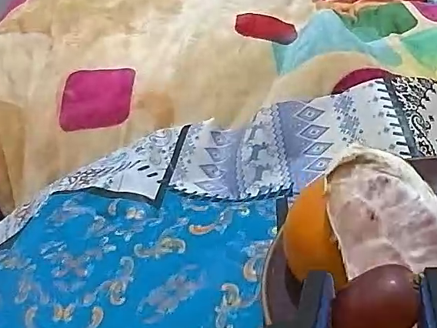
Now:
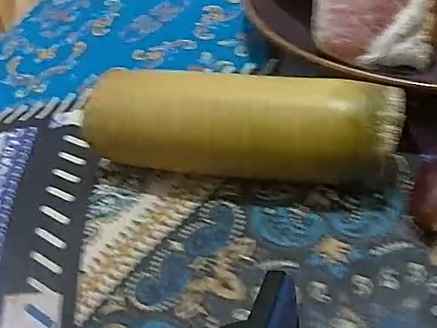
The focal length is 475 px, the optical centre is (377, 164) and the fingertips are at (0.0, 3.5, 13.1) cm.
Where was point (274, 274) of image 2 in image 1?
out of view
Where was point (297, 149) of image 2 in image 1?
out of view
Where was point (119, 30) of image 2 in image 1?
[136, 303]
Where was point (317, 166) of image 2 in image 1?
out of view
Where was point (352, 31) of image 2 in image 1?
out of view
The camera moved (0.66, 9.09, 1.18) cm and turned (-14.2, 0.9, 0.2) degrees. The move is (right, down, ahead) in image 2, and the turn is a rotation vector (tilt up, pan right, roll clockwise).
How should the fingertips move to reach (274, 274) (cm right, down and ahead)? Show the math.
In image 1: out of view, so can't triangulate
Estimated depth ≈ 11.9 cm
Right of the camera ≈ -2.7 cm
Down from the camera ≈ 2.9 cm
From the fingertips = (right, down, depth) - fingertips = (-2.7, 2.9, 11.9) - (0.0, 3.5, 13.1) = (-2.7, -0.6, -1.2) cm
Is that point where the fingertips would close? maybe
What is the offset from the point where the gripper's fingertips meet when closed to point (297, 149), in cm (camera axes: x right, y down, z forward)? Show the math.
In image 1: out of view, so can't triangulate
Estimated depth ≈ 14.6 cm
Right of the camera = (x - centre x) × depth / focal length = (297 - 377) × 14.6 / 475 = -2.5 cm
Down from the camera = (y - centre y) × depth / focal length = (149 - 164) × 14.6 / 475 = -0.5 cm
From the fingertips = (right, down, depth) - fingertips = (-2.5, -0.5, 14.6) - (0.0, 3.5, 13.1) = (-2.5, -4.0, 1.5) cm
Is that point where the fingertips would close? no
